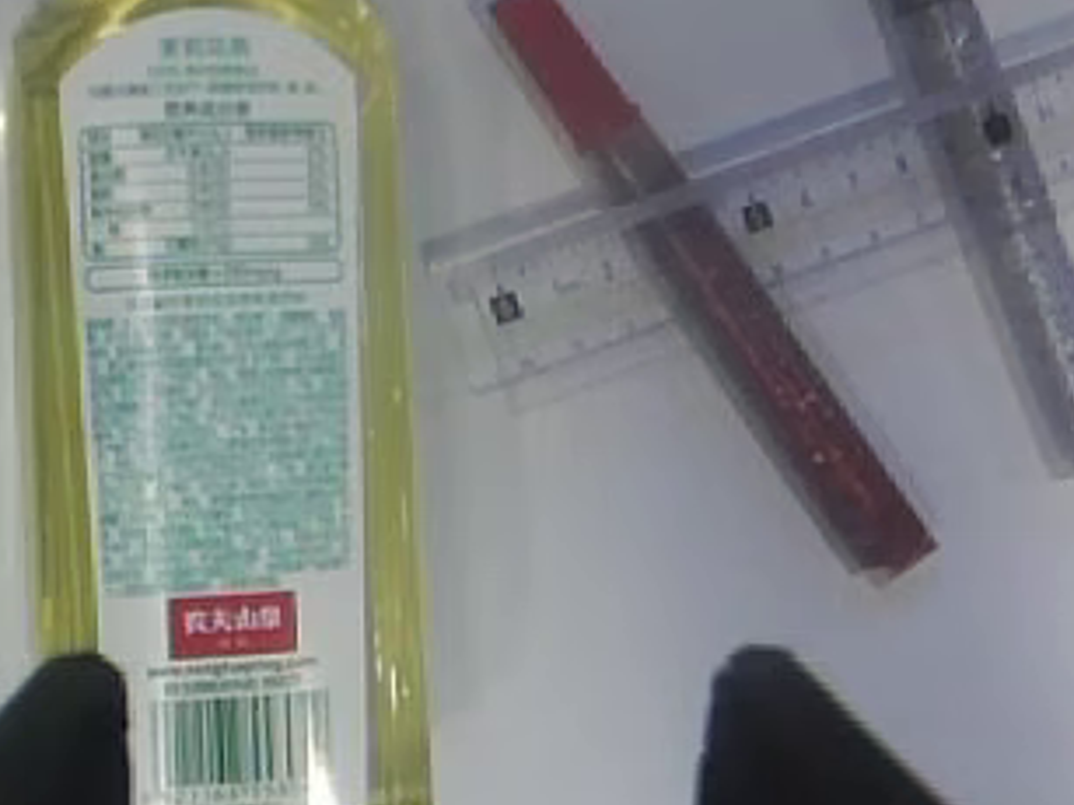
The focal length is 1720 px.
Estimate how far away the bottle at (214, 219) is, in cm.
26.0
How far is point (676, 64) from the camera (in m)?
0.329
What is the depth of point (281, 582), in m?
0.249
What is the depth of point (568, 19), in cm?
31.4
